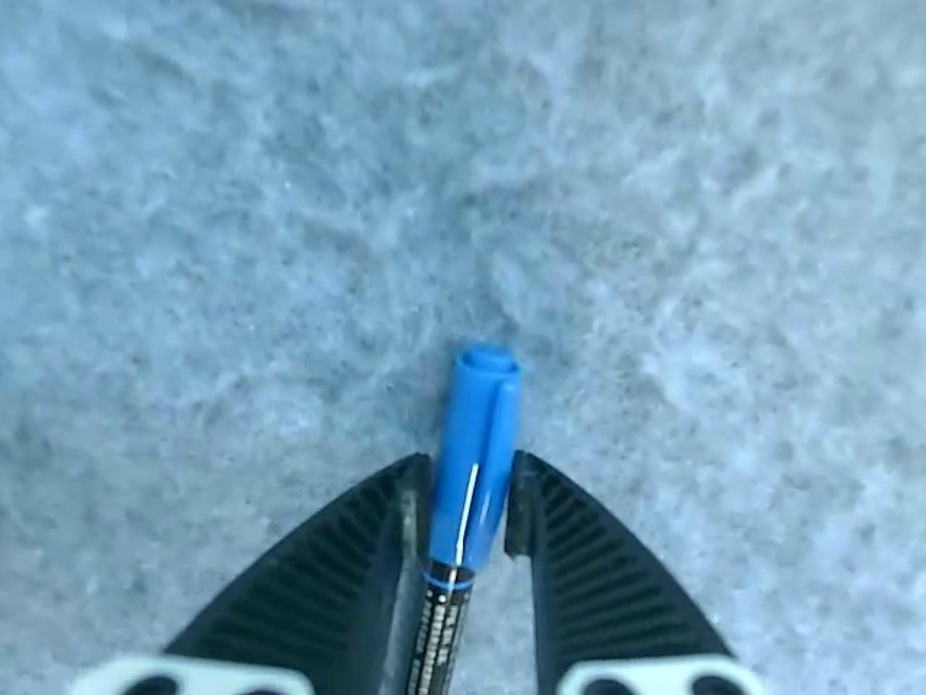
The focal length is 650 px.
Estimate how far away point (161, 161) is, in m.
0.110
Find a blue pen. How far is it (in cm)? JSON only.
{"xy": [473, 433], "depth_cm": 11.4}
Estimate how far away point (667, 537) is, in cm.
13.2
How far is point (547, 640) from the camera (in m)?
0.084
